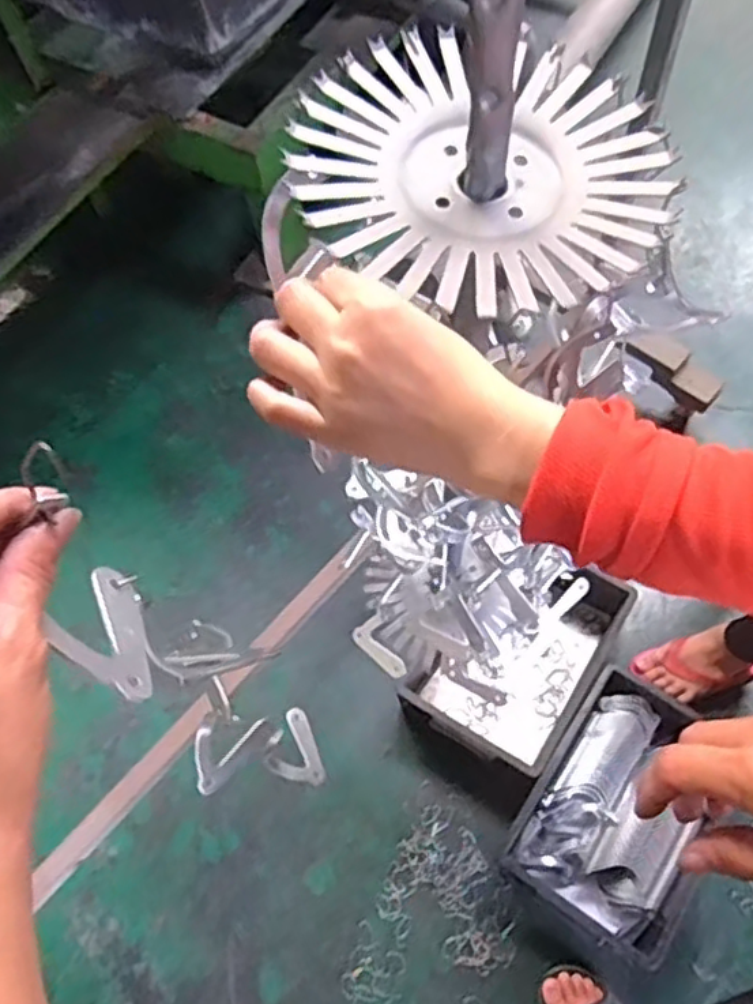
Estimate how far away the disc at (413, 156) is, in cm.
43.9
